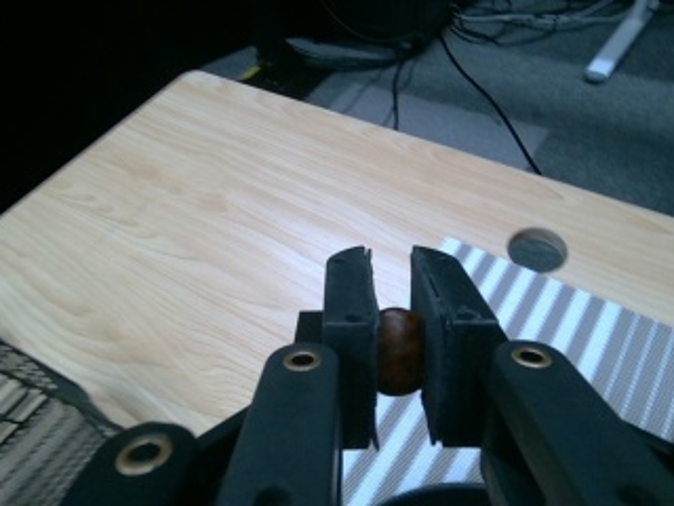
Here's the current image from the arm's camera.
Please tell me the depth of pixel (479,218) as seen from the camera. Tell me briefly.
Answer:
About 1.4 feet from the camera.
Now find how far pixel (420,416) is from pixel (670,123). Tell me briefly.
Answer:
Somewhere around 4.7 feet.
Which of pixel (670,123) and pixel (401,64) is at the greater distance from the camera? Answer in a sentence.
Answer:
I think pixel (401,64).
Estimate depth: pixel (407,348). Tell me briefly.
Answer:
About 0.3 feet from the camera.
